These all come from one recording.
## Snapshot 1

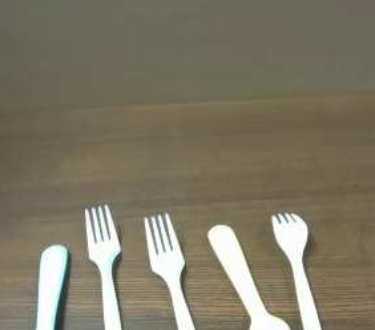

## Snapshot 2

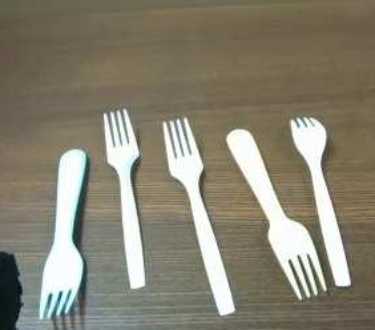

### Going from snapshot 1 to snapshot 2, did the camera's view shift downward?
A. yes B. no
A.

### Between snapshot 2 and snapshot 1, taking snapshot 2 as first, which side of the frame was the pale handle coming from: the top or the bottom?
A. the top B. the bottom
A.

